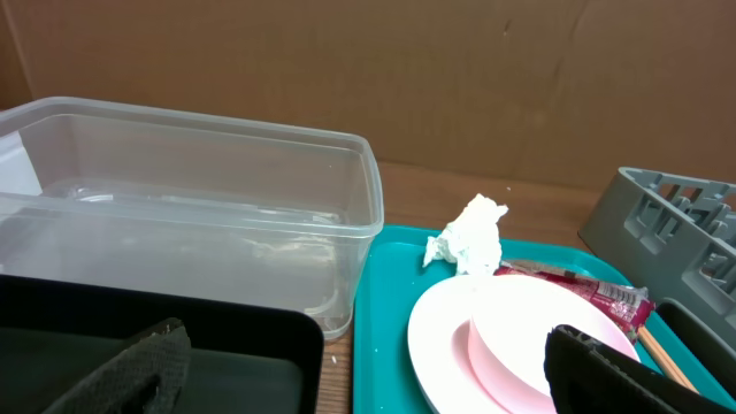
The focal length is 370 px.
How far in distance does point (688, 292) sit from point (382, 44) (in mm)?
467

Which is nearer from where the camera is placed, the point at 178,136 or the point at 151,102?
the point at 178,136

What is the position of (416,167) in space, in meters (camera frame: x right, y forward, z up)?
(0.079, 0.627, 0.069)

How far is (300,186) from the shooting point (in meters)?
0.421

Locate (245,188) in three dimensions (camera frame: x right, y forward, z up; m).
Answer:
(-0.140, 0.421, 0.023)

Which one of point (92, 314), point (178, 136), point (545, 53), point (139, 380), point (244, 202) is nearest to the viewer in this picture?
point (139, 380)

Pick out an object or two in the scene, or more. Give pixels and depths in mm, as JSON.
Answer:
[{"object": "tub", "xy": [185, 219], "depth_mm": 233}]

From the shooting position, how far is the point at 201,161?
400mm

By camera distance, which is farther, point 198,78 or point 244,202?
point 198,78

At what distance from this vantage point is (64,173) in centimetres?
37.3

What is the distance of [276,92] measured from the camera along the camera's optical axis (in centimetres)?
57.1

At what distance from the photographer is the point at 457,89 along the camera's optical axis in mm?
573

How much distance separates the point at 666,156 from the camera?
25.24 inches

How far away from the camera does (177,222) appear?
232 mm

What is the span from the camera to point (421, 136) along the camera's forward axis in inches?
24.04

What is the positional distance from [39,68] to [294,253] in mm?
580

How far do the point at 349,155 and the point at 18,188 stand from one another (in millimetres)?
295

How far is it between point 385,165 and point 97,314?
17.56 inches
